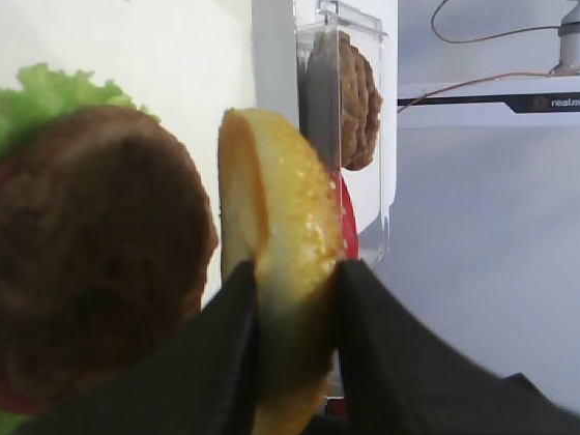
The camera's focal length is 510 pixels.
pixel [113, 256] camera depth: 5.6 inches
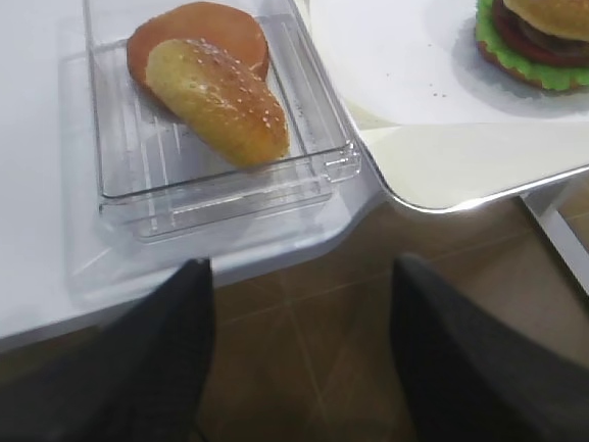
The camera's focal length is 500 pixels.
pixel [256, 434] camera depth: 38.0 inches
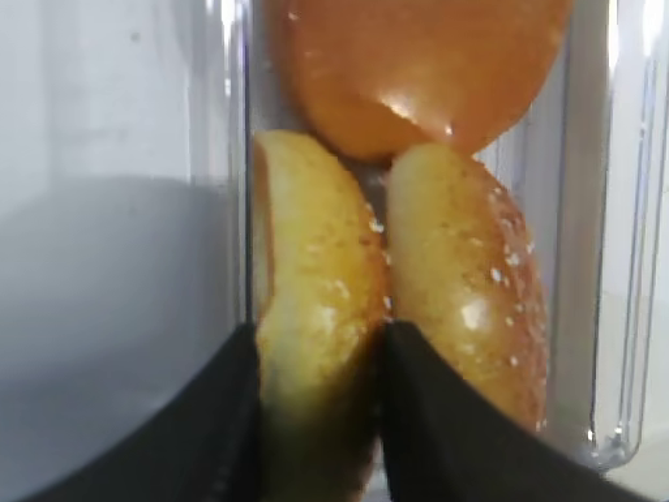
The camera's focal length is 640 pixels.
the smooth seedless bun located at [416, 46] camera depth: 6.9 inches
